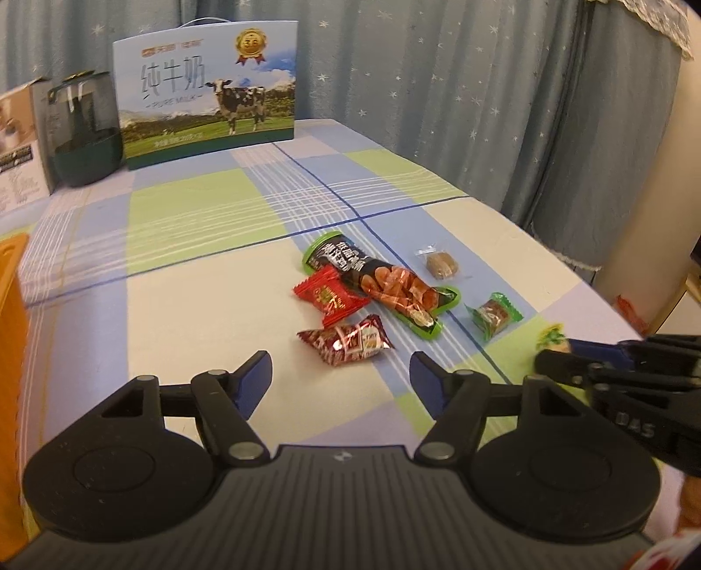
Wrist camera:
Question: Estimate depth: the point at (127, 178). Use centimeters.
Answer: Its depth is about 37.5 cm.

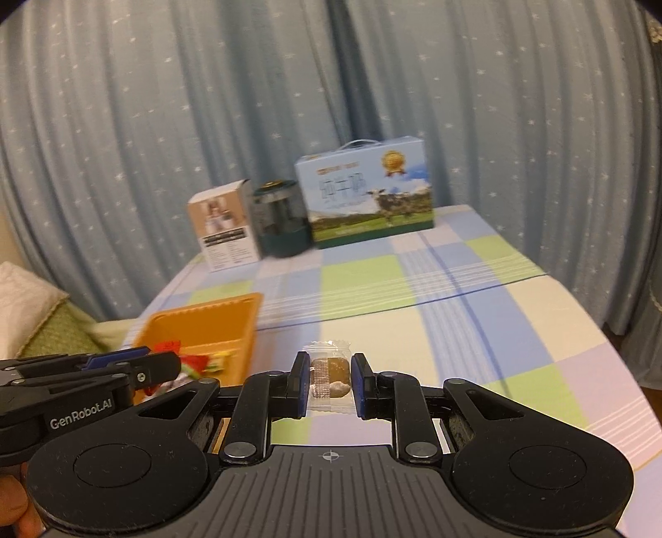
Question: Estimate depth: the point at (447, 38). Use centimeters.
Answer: Its depth is about 59.5 cm.

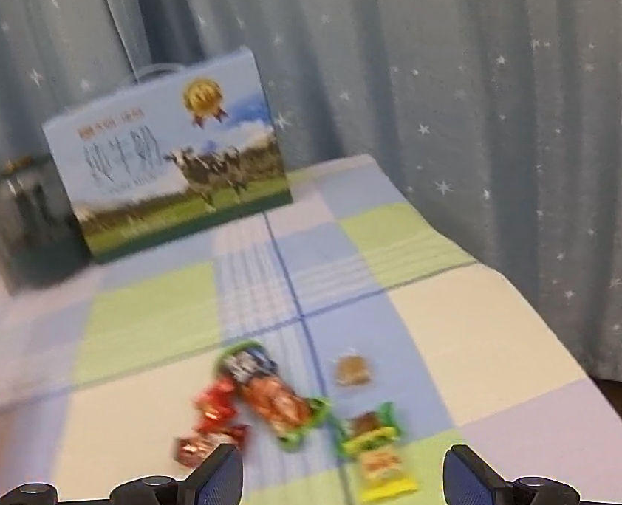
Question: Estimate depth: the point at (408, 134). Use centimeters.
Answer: Its depth is about 93.0 cm.

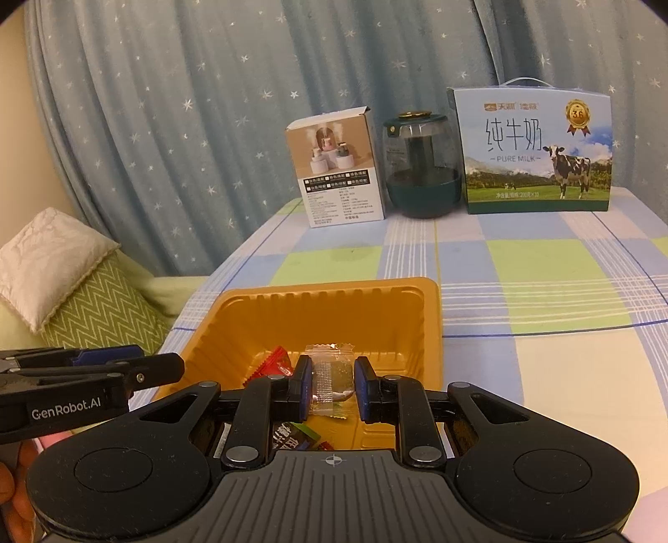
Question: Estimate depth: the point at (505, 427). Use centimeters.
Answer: Its depth is about 6.1 cm.

